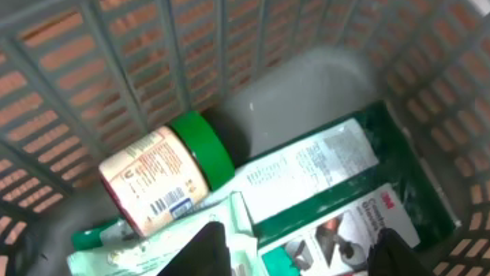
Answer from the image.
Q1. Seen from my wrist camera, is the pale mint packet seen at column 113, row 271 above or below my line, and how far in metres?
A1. 0.183 meters down

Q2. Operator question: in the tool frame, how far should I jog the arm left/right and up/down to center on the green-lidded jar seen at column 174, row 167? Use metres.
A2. 0.094 meters to the left, 0.116 meters down

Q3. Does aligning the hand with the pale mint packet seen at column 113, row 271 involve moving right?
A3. no

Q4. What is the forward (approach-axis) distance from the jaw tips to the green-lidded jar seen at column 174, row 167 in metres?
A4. 0.194 meters

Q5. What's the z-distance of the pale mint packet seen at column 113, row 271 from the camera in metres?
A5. 0.319 meters

